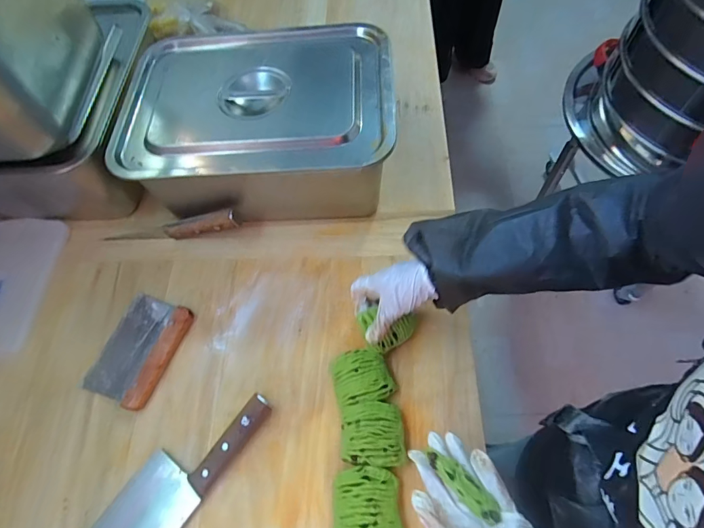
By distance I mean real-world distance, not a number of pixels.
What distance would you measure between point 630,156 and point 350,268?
0.819 meters

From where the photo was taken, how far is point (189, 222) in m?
0.628

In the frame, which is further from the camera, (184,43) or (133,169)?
(184,43)

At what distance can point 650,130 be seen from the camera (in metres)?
0.923

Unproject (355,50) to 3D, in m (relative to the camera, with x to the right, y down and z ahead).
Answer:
(0.005, -0.326, 0.626)

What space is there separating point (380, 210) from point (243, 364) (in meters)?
0.310

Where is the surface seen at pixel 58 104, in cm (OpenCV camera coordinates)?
(-38.6, -20.9, 53.8)

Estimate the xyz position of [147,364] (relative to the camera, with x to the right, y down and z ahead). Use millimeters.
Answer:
(-275, 136, 551)

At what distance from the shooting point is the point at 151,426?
1.734 ft

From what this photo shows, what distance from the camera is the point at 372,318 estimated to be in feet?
1.701

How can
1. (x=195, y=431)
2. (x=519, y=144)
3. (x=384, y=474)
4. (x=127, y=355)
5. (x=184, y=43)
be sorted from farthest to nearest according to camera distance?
(x=519, y=144), (x=184, y=43), (x=127, y=355), (x=195, y=431), (x=384, y=474)

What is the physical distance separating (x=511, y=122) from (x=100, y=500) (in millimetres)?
1954

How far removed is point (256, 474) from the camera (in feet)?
1.607

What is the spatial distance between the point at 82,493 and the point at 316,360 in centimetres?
32.7

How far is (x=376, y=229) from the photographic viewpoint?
25.51 inches

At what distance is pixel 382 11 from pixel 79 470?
97.7cm

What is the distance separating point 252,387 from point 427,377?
0.231 m

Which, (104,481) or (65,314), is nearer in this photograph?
(104,481)

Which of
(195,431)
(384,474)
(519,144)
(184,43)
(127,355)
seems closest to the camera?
(384,474)

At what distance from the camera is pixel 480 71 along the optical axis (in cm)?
193.0

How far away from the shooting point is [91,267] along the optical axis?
0.640 m

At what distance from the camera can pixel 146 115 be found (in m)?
0.587
